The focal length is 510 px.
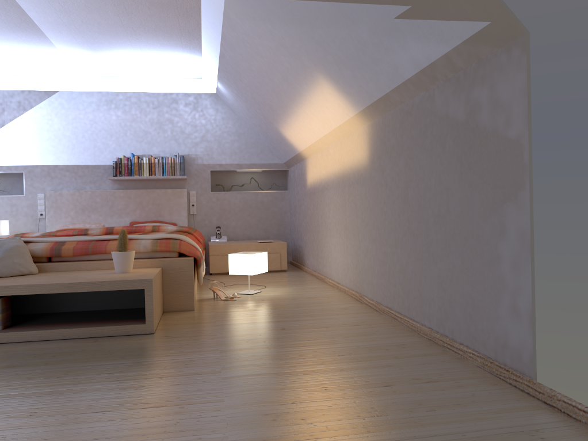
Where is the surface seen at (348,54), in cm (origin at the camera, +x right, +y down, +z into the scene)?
(31, -93, 287)

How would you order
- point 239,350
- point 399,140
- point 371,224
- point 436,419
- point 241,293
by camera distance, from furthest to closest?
point 241,293, point 371,224, point 399,140, point 239,350, point 436,419

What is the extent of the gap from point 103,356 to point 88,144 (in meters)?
4.46

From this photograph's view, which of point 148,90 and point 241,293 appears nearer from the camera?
point 241,293

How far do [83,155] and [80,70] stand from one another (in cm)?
100

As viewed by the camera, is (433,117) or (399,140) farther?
(399,140)

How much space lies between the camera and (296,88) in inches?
158

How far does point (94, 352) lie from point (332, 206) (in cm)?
249

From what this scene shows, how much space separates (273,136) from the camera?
19.4 feet

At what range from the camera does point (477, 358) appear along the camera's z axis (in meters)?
2.08

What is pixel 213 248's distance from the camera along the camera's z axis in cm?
557

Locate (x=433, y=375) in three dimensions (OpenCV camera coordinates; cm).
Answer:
(54, 60, 199)

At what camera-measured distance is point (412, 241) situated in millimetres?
2752

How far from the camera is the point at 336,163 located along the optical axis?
4.27m

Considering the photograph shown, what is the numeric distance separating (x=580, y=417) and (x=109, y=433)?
55.2 inches

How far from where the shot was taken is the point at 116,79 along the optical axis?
6.28 meters

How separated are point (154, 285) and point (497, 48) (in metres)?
2.11

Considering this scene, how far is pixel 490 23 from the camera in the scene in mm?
1842

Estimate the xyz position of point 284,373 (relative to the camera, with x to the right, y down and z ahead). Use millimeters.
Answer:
(-38, 617, 2059)

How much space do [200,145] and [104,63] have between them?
1451 mm

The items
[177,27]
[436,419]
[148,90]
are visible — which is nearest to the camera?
[436,419]

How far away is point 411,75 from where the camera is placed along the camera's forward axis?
2529mm

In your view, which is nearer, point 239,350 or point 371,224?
point 239,350
